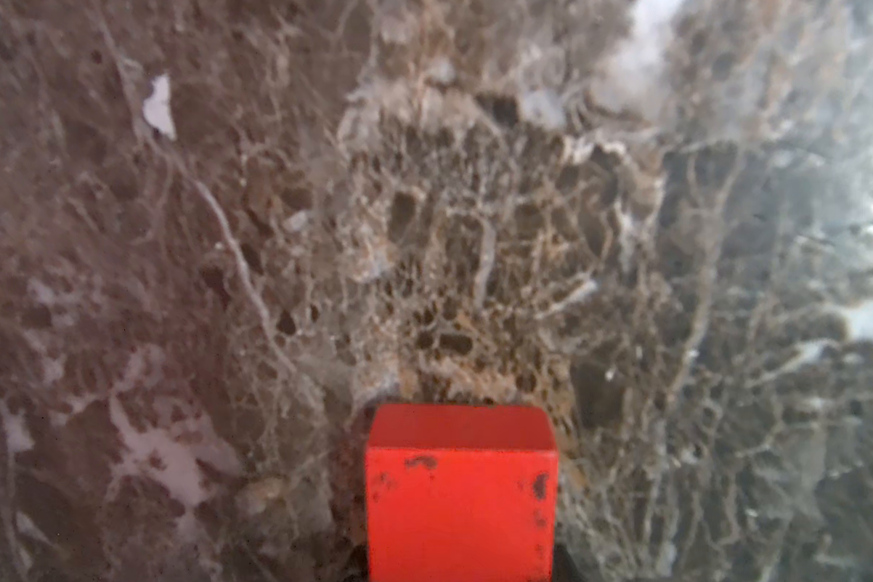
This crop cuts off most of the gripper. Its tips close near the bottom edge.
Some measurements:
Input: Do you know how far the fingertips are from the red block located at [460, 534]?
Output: 22 mm
